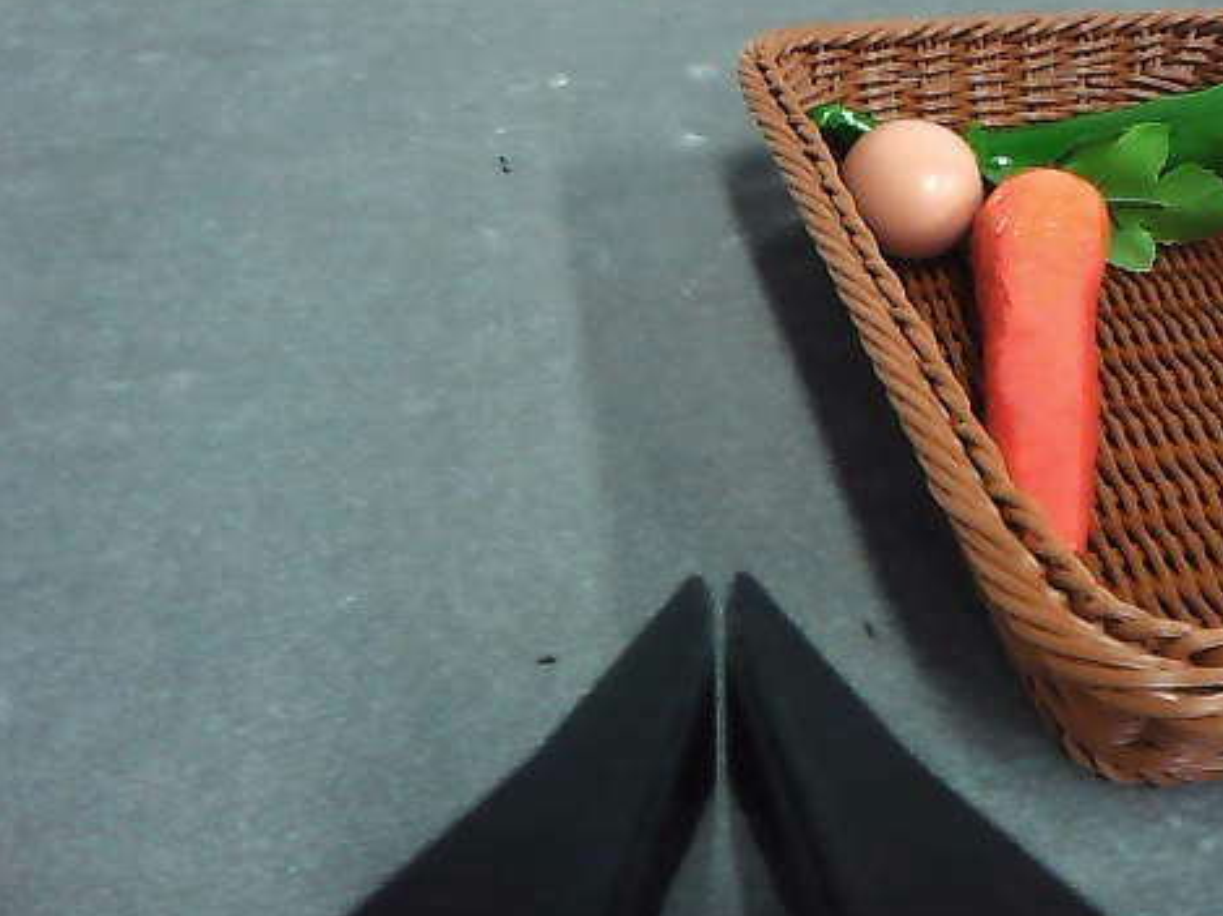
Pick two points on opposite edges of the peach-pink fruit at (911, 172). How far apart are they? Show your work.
Real size ≈ 4.7 cm
Edges: (880, 123), (957, 245)
Apparent size = √((957 - 880)² + (245 - 123)²) = 144 px
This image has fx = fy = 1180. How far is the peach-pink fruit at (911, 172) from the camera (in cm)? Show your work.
Distance = focal length · real size / apparent size = 1180 · 4.7 / 144 = 38.5 cm
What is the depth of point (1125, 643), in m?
0.190
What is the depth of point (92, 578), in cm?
27.9
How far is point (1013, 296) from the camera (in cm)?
31.5
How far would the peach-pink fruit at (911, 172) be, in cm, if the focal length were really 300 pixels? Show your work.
Distance = focal length · real size / apparent size = 300 · 4.7 / 144 = 9.8 cm
